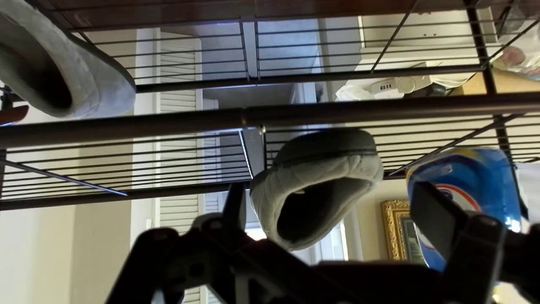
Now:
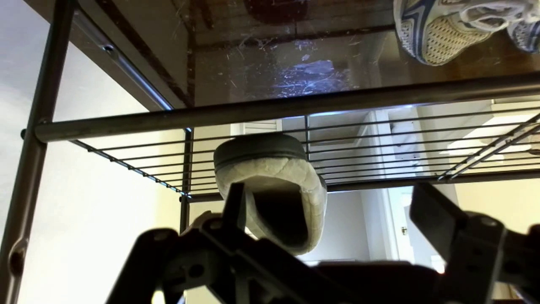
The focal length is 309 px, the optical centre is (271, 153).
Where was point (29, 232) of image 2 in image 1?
out of view
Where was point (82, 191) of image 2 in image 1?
out of view
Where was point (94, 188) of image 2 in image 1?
out of view
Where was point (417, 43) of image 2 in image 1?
out of view
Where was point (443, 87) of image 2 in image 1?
moved
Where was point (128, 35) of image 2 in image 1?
out of view
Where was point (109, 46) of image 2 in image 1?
out of view
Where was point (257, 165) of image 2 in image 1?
moved
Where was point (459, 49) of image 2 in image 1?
out of view
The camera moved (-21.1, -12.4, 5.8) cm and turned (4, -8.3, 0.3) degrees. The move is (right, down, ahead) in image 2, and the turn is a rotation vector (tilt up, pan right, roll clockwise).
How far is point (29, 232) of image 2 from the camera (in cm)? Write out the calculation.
Match in image 1: out of view, so can't triangulate
Depth by eye ≈ 21.4 cm
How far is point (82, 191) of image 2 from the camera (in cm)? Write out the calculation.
Match in image 1: out of view, so can't triangulate
Depth by eye ≈ 71.2 cm
